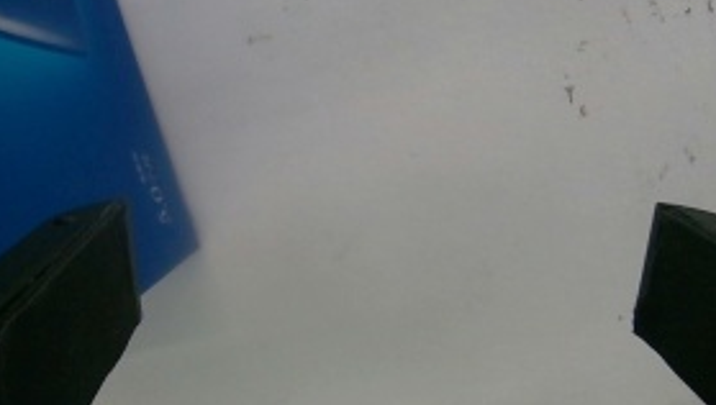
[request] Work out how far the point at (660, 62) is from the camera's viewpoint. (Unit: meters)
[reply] It's about 0.246 m away.
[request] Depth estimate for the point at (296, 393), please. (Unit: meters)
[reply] I'd say 0.283 m.
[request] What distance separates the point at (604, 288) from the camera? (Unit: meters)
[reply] I'd estimate 0.267 m.
